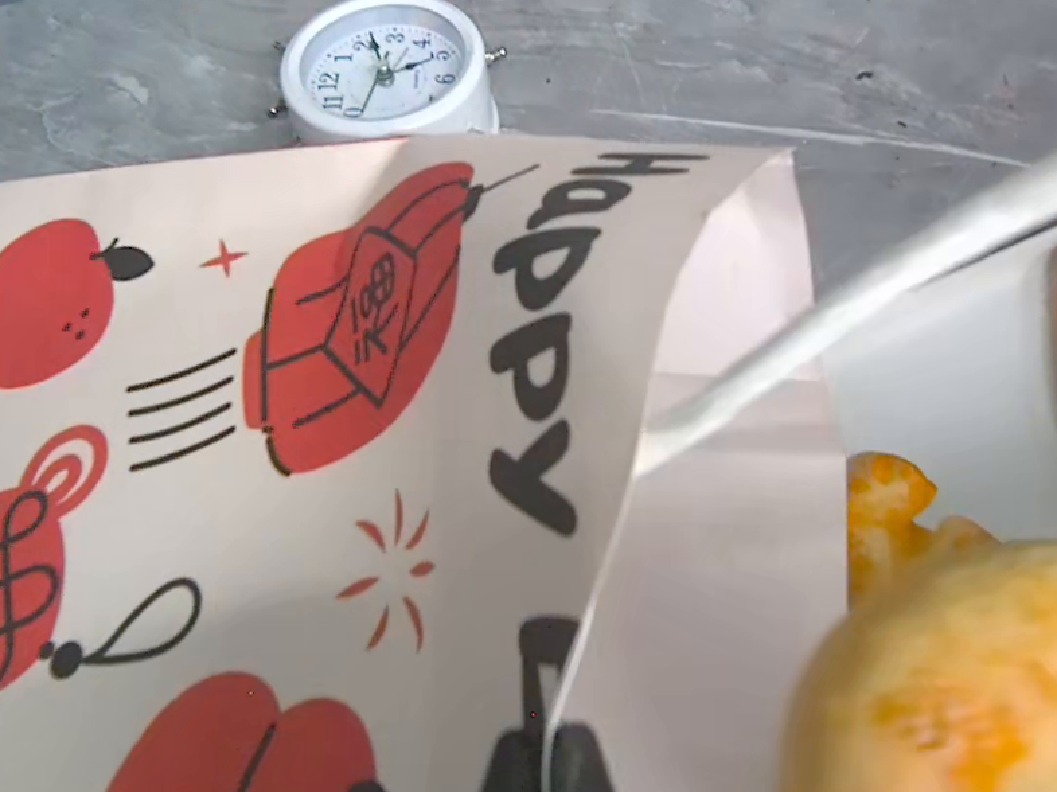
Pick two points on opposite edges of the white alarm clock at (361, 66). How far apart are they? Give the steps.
Real size: about 8.2 cm
Opposite edges: (279, 72), (490, 59)
Size in pixels = sqrt((490 - 279)^2 + (72 - 59)^2) = 211 px
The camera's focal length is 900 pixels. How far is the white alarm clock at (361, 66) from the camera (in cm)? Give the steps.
Distance from the camera = focal length * real size / size in pixels = 900 * 8.2 / 211 = 35.0 cm
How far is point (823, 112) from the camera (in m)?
0.414
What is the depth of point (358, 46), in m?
0.374
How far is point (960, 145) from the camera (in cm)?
40.4
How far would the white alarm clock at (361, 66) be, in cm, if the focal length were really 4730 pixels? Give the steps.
Distance from the camera = focal length * real size / size in pixels = 4730 * 8.2 / 211 = 183.8 cm
